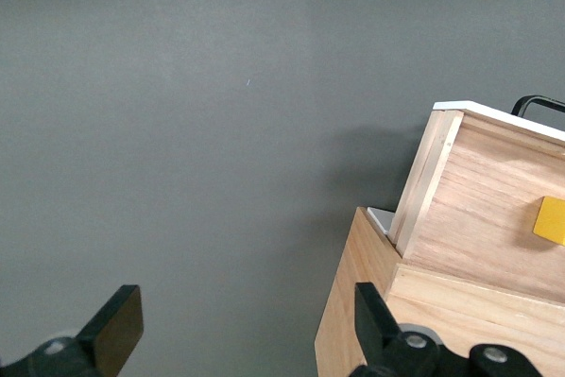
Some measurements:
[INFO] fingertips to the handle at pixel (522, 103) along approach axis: 249 millimetres
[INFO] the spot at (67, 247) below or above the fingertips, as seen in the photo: above
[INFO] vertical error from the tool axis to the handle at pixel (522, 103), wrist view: up by 114 millimetres
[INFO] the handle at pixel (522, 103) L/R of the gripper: right
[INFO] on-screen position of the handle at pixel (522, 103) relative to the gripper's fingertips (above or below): above
